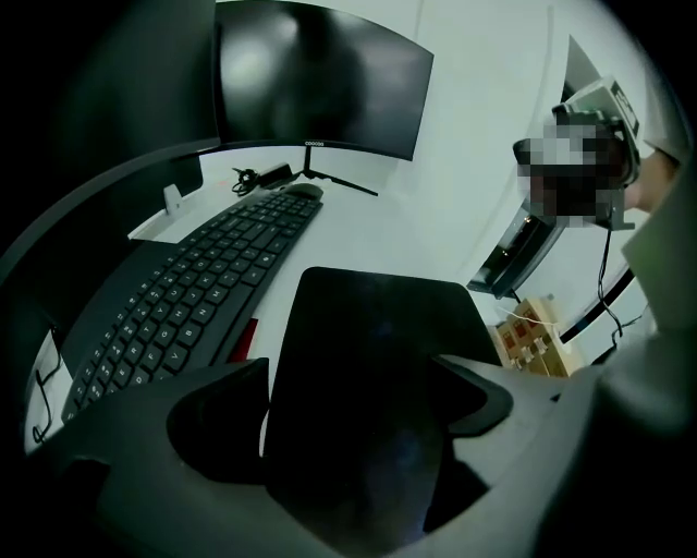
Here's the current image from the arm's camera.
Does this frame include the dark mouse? yep
